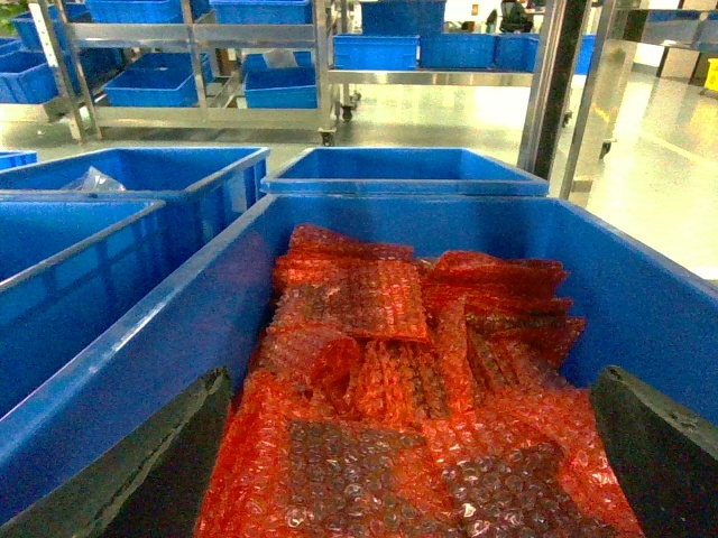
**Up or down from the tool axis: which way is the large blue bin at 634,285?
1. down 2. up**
1.

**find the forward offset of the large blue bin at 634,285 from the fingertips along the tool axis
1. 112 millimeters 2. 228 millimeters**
2.

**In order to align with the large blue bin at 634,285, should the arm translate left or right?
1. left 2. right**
2.

